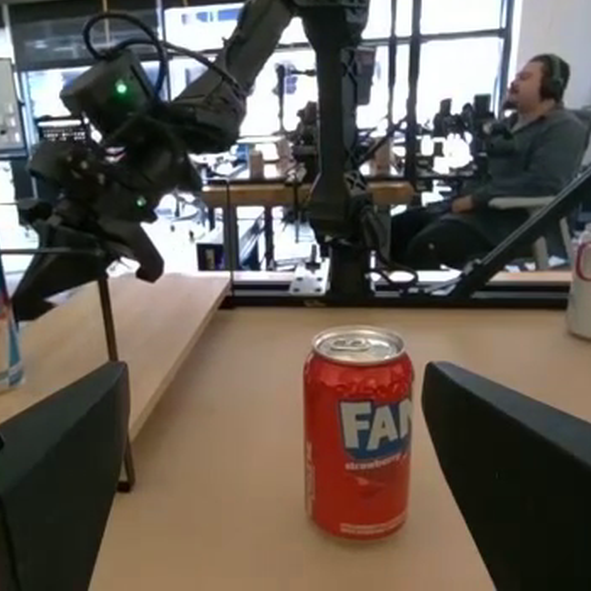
In the photo, the red can is found to the right of the gripper.
The picture puts the red can at a depth of 12.2 inches.
Viewed through the wrist-mounted camera, the red can is displaced vertically from the gripper's boresight by 4.9 inches down.
